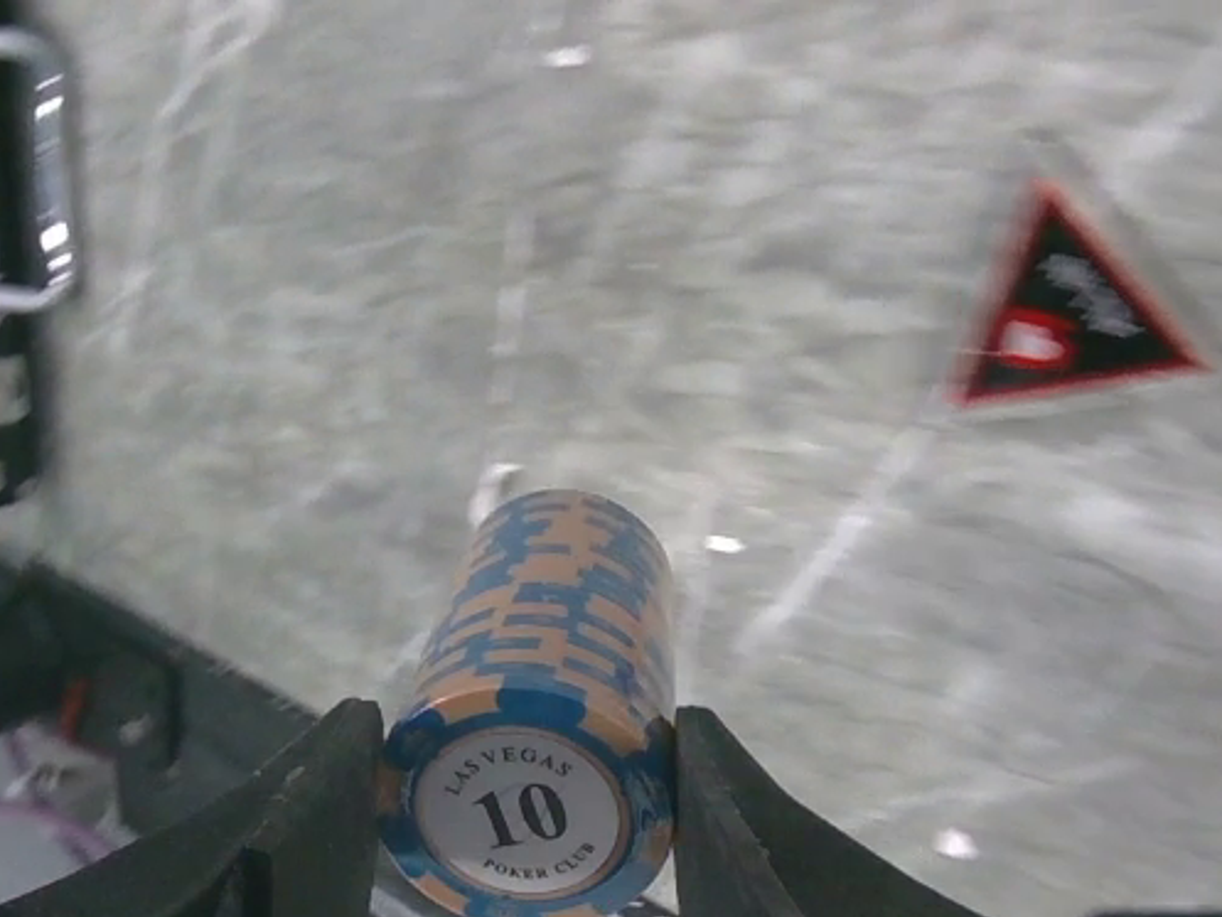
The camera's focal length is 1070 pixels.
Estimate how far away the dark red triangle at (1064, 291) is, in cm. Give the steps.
Physical size ~ 4.7 cm
Opposite edges: (1047, 183), (1080, 390)
Apparent size = sqrt((1080 - 1047)**2 + (390 - 183)**2) = 210 px
Depth = focal length * physical size / apparent size = 1070 * 4.7 / 210 = 23.9 cm
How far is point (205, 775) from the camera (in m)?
0.493
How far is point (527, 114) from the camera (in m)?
0.306
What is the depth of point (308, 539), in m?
0.412
